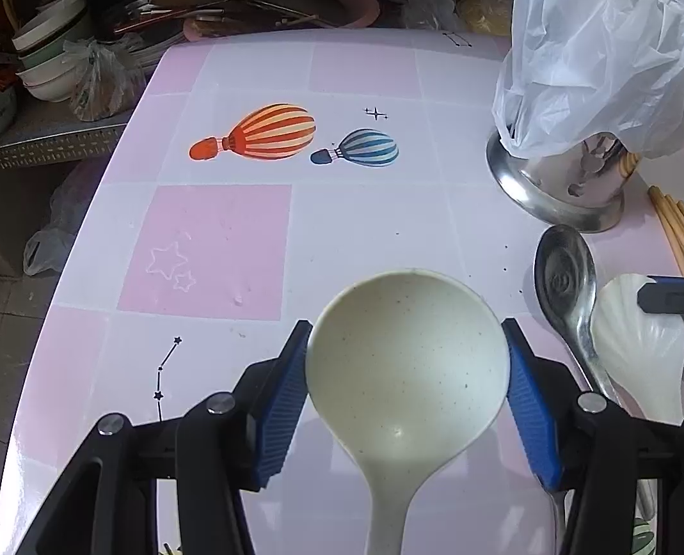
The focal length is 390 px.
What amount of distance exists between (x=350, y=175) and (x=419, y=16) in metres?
0.39

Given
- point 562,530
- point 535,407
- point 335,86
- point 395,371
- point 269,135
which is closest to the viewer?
point 535,407

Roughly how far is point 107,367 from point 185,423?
0.449 ft

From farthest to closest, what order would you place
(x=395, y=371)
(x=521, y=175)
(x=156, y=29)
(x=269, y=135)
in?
(x=156, y=29) > (x=269, y=135) > (x=521, y=175) > (x=395, y=371)

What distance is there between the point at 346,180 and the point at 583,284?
16.0 centimetres

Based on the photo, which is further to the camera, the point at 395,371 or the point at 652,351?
the point at 652,351

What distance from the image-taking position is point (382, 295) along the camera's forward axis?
0.10 m

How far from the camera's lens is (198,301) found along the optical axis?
20.2cm

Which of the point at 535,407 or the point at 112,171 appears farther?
the point at 112,171

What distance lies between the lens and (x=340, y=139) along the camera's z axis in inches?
10.67

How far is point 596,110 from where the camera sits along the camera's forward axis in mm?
155

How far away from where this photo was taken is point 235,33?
373 mm

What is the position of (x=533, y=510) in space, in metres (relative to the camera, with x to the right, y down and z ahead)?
(0.081, 0.111, 0.141)

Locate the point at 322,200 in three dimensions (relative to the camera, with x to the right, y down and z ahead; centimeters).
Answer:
(-1.2, -4.7, 24.0)

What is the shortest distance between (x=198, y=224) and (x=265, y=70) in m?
0.17

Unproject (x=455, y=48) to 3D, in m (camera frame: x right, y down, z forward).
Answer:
(0.112, -0.238, 0.346)

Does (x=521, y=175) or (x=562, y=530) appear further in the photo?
(x=521, y=175)

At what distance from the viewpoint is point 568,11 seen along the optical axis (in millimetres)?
140

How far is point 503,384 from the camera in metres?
0.10

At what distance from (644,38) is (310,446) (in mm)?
246

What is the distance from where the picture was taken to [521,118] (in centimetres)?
20.9

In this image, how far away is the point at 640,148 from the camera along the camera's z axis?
6.15 inches

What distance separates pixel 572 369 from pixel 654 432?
5.30 inches
